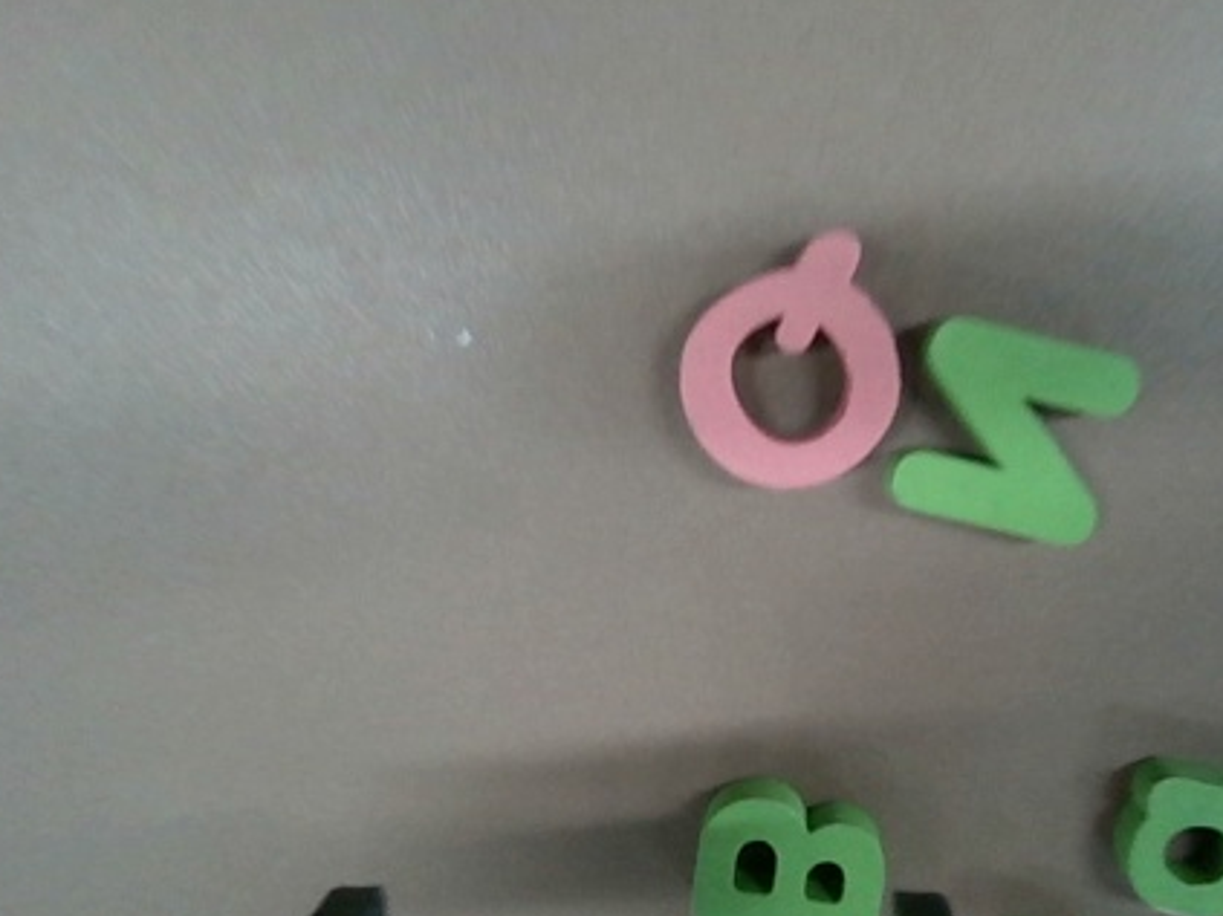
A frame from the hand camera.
With x increasing rightward, is the step dx from the image centre to the pink letter at pixel 808,301 positive?
yes

In a Cartesian frame with y pointing up over the image, would subtracting the y of the pink letter at pixel 808,301 from the y of the small green letter at pixel 790,871 give a positive or negative number?
negative

To centre the pink letter at pixel 808,301 in the frame, would a right or left pan of the camera help?
right

If you spun the picture half a turn, which of the pink letter at pixel 808,301 or the small green letter at pixel 790,871 would sit lower in the frame?
the pink letter

